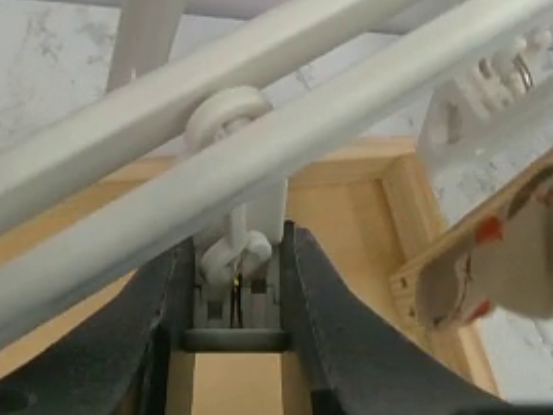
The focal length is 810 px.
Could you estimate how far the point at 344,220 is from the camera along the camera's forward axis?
62.7 cm

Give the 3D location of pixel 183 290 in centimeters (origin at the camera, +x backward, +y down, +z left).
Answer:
(-12.8, 1.3, 1.5)

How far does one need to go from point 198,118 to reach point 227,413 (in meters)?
0.48

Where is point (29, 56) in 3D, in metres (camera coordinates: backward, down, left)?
(-0.624, -0.120, 0.196)

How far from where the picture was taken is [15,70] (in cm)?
61.6

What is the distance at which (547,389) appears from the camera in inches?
24.31

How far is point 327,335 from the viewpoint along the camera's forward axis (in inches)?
3.83

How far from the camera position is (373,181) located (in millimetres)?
643

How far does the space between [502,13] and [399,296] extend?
0.51m

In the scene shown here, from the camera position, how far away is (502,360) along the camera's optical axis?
618mm

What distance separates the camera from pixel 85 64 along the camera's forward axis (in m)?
0.63

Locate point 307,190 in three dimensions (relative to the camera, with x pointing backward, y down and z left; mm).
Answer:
(-629, -15, -23)

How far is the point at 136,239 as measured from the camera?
0.302ft

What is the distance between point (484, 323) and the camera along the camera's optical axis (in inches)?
24.71
